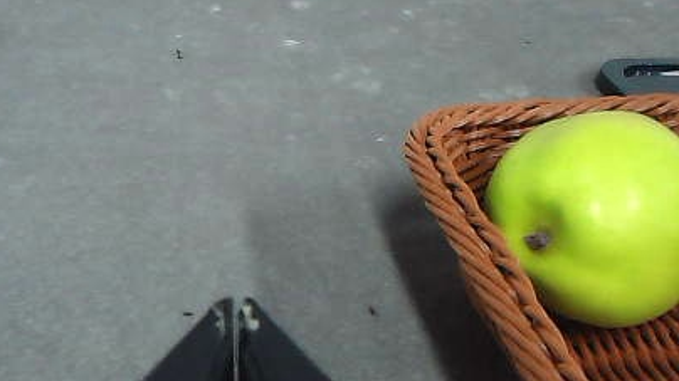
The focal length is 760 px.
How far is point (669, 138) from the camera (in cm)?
25.4
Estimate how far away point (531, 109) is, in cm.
30.8
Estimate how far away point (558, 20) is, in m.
0.551
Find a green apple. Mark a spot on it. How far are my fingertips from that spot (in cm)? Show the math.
Where the fingertips would meet: pixel (235, 324), depth ≈ 13.3 cm
Green apple: pixel (602, 203), depth ≈ 23.5 cm
Ahead = object depth - fingertip depth = 23.5 - 13.3 = 10.2 cm
Right of the fingertips ≈ 11.2 cm
Down from the fingertips ≈ -1.7 cm
Distance = √(ahead² + right² + down²) = √(10.2² + 11.2² + (-1.7)²) = 15.2 cm
